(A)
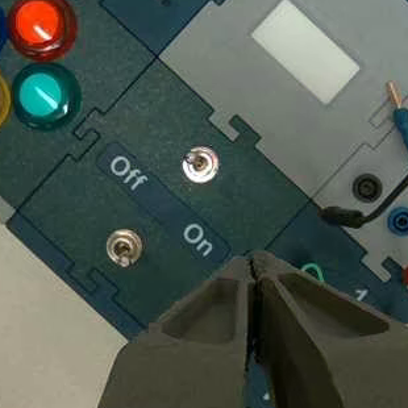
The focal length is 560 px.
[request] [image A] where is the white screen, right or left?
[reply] Right
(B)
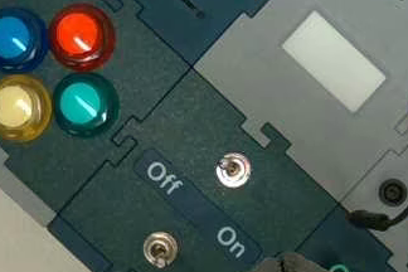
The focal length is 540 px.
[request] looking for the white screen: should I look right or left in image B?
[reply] Right
